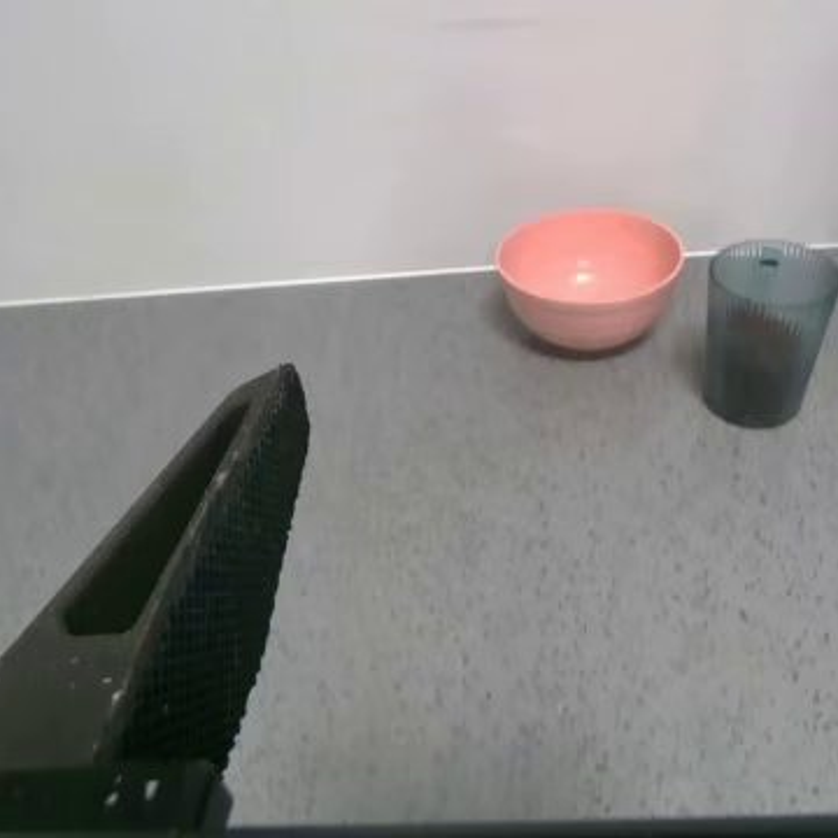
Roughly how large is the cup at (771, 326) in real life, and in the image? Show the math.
Physical size ≈ 13.4 cm
Edges: (766, 426), (777, 240)
Size in pixels = √((777 − 766)² + (426 − 240)²) = 186 px
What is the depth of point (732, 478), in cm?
49.9
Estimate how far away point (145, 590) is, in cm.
8.1
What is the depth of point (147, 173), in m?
0.64
